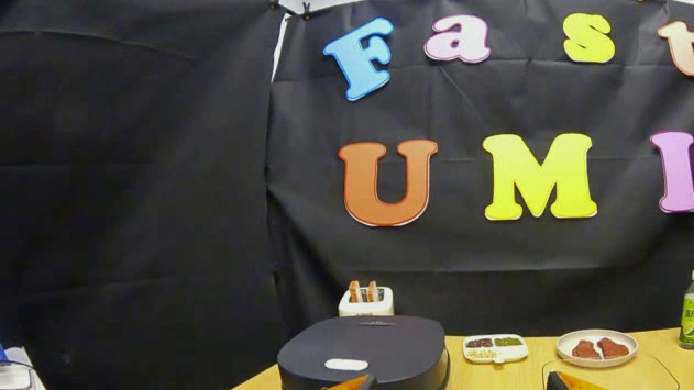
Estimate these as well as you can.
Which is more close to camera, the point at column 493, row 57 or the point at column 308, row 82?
The point at column 493, row 57
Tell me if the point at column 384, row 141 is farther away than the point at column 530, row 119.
Yes
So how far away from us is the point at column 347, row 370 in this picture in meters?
0.36 meters
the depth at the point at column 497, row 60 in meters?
0.97 meters
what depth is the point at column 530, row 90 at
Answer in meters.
0.91 meters
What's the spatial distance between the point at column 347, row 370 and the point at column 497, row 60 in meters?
1.05 meters
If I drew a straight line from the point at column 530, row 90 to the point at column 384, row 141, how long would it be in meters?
0.49 meters
